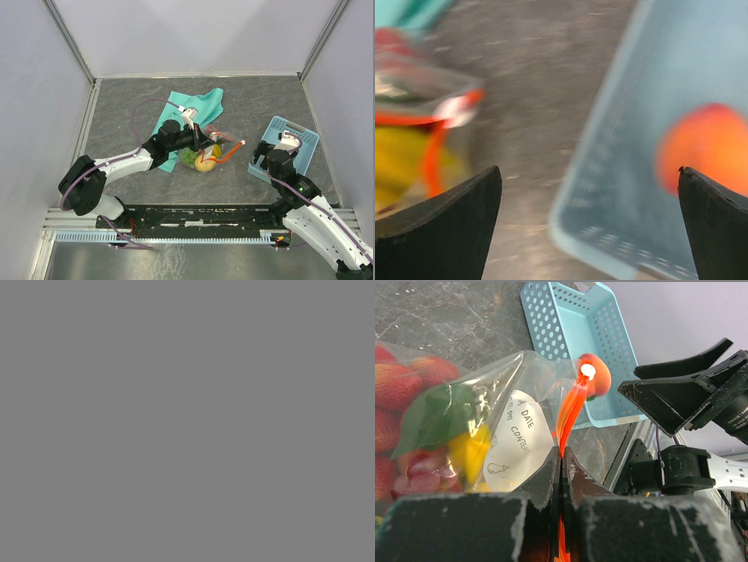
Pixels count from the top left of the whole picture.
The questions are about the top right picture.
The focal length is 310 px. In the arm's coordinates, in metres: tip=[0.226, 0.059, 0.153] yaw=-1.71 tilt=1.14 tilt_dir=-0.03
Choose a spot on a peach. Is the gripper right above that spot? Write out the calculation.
Peach: at (710, 151)
Going straight down, the gripper lands at: (622, 190)
Offset right in the image ≈ 0.072 m
Offset up in the image ≈ 0.025 m
Image right, in the arm's axes = (cos(yaw), sin(yaw)) = (cos(-1.71), sin(-1.71)) = (-0.139, -0.990)
Image up, in the arm's axes = (-sin(yaw), cos(yaw)) = (0.990, -0.139)
Move = offset right · image right + offset up · image up = 0.072 · (-0.139, -0.990) + 0.025 · (0.990, -0.139) = (0.015, -0.075) m
Target = tip + move = (0.226, 0.059) + (0.015, -0.075) = (0.241, -0.016) m
Length of the move = √(0.015² + (-0.075)²) = 0.076 m
Lined up (within 0.02 m)? 0.076 ≥ 0.02, so no
